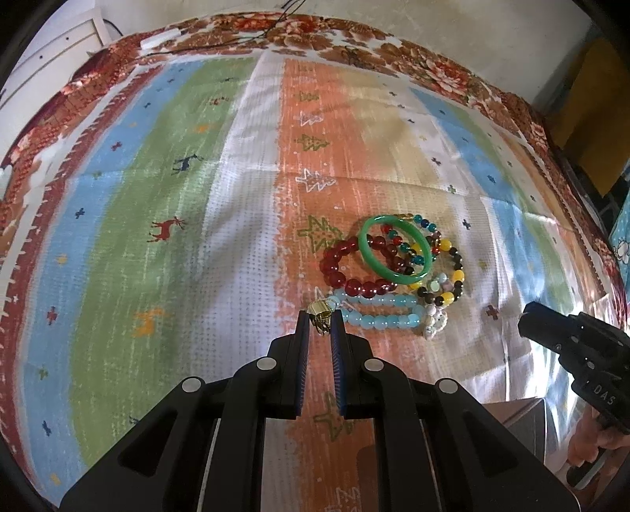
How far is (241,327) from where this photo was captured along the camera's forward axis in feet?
0.53

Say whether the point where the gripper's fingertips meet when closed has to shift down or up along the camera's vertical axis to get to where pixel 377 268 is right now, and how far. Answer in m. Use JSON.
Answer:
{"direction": "up", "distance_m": 0.028}

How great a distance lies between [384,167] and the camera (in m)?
0.28

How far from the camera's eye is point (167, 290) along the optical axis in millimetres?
159

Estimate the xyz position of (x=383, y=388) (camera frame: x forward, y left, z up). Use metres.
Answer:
(0.065, -0.020, -0.040)

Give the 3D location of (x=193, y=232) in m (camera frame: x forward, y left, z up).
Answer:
(0.186, 0.107, 0.023)

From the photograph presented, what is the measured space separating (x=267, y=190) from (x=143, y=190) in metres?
0.14

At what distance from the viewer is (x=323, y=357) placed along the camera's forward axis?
167 mm

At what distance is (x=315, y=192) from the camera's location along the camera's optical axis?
0.24 m

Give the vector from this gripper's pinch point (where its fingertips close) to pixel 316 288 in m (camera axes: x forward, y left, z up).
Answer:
(0.060, 0.002, 0.012)

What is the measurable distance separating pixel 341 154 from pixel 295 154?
5.8 centimetres

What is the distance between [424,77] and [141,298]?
87.5cm

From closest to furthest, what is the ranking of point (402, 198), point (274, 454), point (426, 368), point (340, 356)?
point (340, 356) < point (274, 454) < point (426, 368) < point (402, 198)

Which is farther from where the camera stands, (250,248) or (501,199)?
(501,199)

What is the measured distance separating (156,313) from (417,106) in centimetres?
57.3

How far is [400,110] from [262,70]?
0.921 feet

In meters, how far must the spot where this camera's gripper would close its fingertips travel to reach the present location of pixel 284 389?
0.06

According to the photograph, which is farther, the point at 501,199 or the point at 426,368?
the point at 501,199

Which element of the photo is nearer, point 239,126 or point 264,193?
point 264,193

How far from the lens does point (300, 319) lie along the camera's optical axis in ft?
0.36

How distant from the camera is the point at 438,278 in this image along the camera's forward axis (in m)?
0.22

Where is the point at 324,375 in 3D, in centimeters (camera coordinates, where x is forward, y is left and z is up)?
(16.0, -0.4, -8.3)

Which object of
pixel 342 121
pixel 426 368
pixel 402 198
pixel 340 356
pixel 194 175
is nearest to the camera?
pixel 340 356

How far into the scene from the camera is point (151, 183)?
0.20 metres

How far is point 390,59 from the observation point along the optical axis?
54.1 centimetres

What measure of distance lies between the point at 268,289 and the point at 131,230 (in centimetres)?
14.3

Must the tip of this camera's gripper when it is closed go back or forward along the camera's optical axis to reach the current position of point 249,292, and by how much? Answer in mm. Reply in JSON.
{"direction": "forward", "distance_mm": 44}
